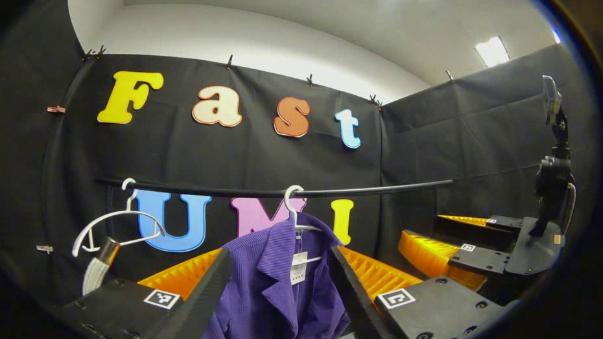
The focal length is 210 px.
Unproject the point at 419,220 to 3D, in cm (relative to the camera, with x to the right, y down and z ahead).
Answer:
(66.7, 33.9, 100.8)

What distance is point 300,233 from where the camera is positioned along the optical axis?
0.431m

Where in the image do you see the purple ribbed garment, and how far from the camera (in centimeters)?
(271,298), 30.0 centimeters

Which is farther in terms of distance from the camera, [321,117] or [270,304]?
[321,117]

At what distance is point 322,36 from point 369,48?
2.258 feet

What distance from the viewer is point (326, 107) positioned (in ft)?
3.994

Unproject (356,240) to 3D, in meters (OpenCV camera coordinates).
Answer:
(0.317, 0.459, 1.097)

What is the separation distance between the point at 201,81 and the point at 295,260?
0.999m

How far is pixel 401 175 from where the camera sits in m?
1.155

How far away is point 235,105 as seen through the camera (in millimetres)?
939

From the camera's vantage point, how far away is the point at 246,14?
157.6 centimetres

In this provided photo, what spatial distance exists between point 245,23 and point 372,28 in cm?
141.1

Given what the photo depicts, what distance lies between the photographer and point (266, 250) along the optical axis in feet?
1.104

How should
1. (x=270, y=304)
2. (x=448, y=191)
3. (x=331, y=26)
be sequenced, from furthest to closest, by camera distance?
(x=331, y=26)
(x=448, y=191)
(x=270, y=304)

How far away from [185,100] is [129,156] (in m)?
0.402

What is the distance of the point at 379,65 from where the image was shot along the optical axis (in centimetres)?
214.7

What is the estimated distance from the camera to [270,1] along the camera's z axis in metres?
1.495

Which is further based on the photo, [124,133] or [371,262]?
[124,133]
